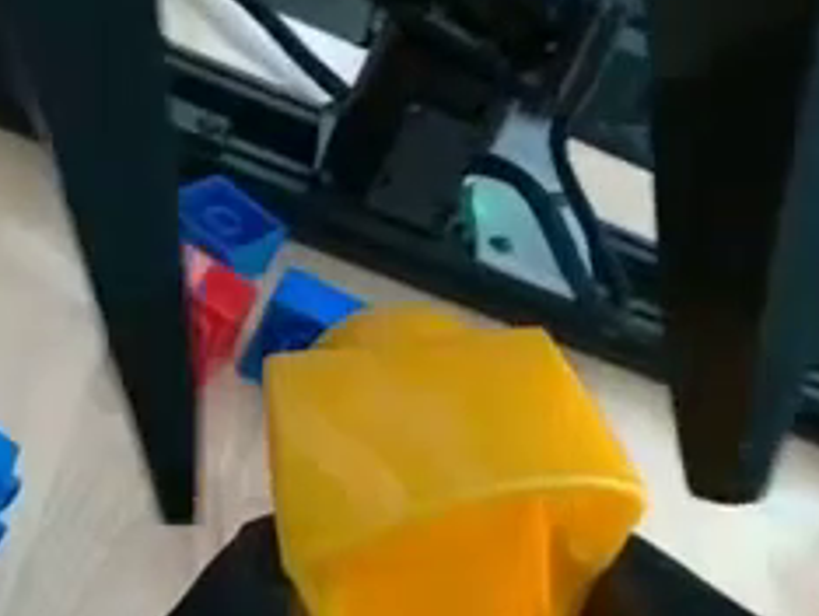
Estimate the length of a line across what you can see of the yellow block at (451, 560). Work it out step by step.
Real span ~ 2.7 cm
Edges: (292, 577), (620, 544)
Span in pixels = sqrt((620 - 292)**2 + (577 - 544)**2) = 330 px
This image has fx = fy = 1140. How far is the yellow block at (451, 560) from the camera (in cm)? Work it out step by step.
Distance from the camera = focal length * real span / span in pixels = 1140 * 2.7 / 330 = 9.3 cm
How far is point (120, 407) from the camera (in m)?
0.320
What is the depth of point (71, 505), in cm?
28.8
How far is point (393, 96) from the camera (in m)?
0.388
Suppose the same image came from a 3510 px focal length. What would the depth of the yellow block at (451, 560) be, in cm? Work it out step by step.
Distance from the camera = focal length * real span / span in pixels = 3510 * 2.7 / 330 = 28.7 cm
